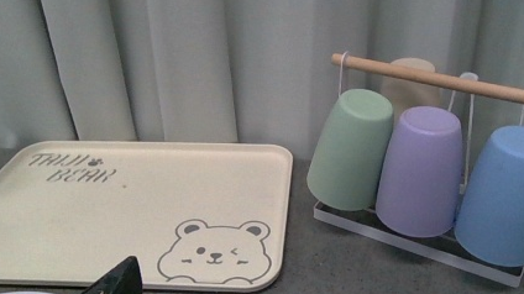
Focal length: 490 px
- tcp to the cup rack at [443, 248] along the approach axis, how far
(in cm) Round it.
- Something like 31 cm.
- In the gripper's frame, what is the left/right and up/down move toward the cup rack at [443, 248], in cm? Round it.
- The gripper should go 14 cm right and 26 cm down.
